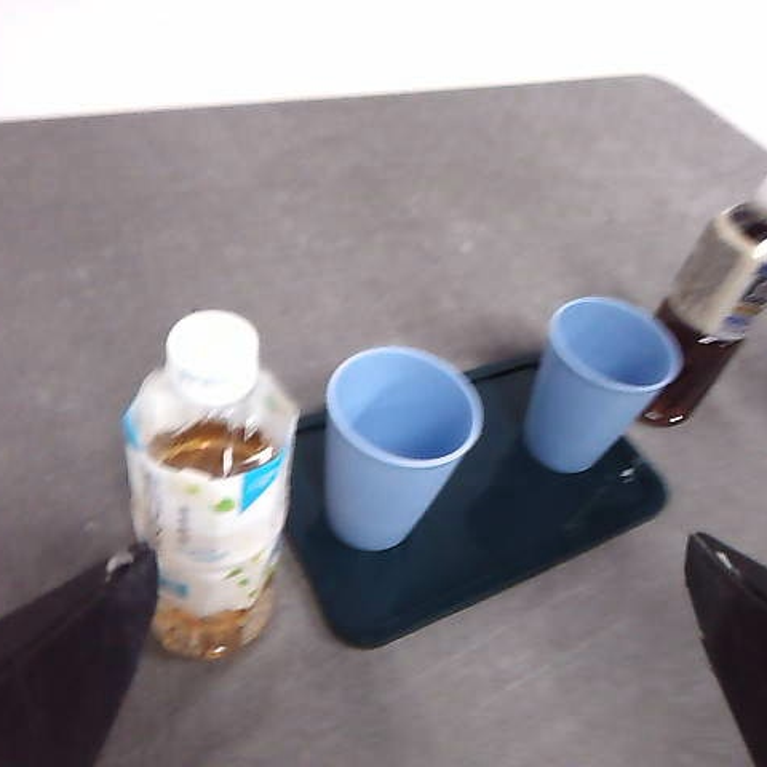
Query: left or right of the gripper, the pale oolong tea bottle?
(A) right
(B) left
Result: B
